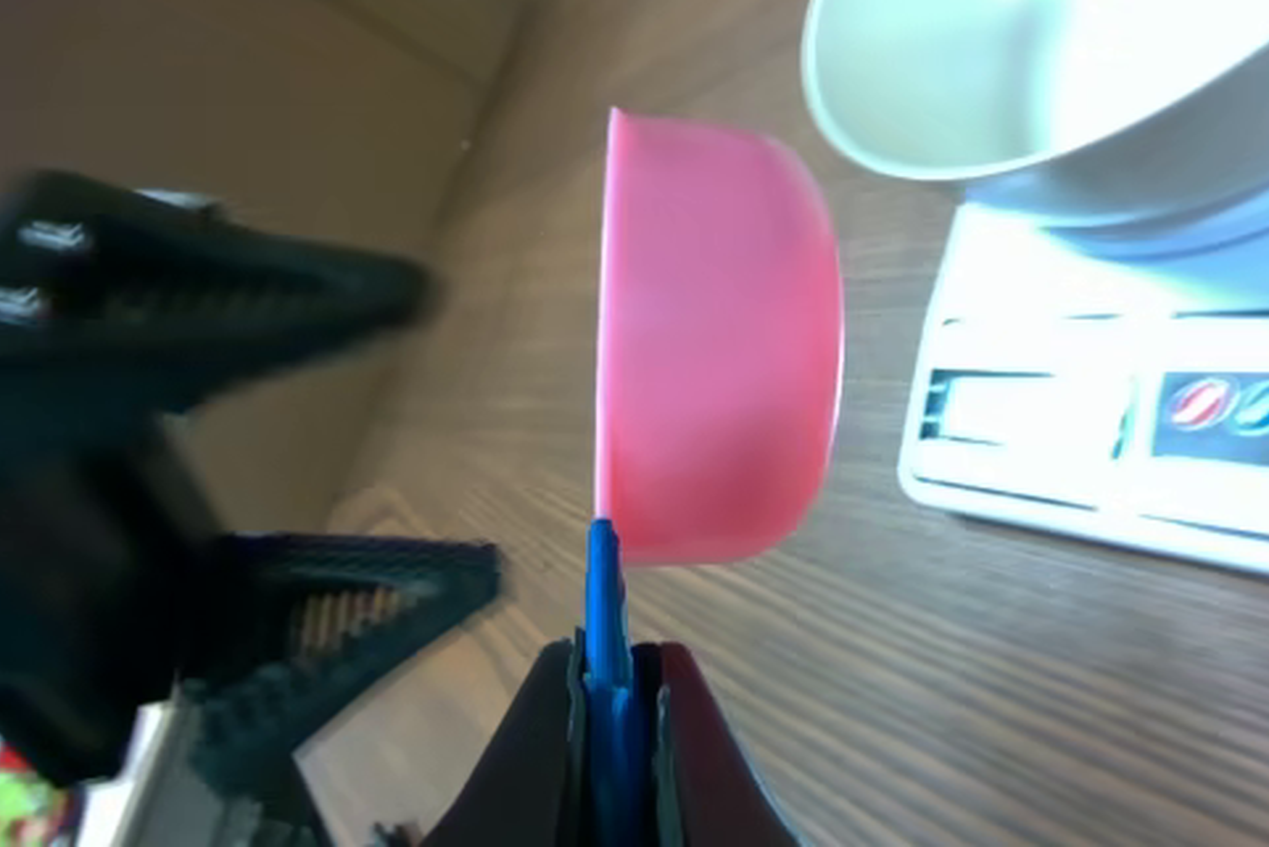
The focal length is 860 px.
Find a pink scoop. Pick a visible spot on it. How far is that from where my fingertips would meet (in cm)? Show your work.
Where the fingertips would meet: at (617, 684), depth ≈ 9.5 cm
Pink scoop: at (718, 283), depth ≈ 11.3 cm
Forward = object depth - fingertip depth = 11.3 - 9.5 = 1.8 cm
Right of the fingertips ≈ 1.3 cm
Down from the fingertips ≈ -4.6 cm
Total distance = sqrt(forward^2 + right^2 + down^2) = sqrt(1.8^2 + 1.3^2 + (-4.6)^2) = 5.1 cm
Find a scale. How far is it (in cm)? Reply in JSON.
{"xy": [1199, 407], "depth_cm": 21.3}
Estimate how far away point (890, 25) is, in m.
0.270
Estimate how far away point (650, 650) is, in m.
0.089
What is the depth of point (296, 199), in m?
0.839
